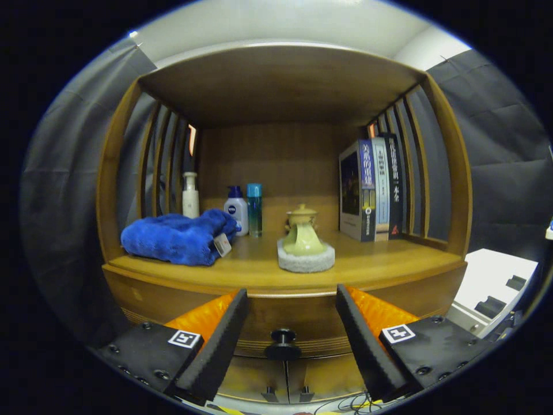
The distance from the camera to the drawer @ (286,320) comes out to 16 centimetres.
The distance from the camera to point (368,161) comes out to 35 centimetres.
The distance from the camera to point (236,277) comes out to 21 centimetres.
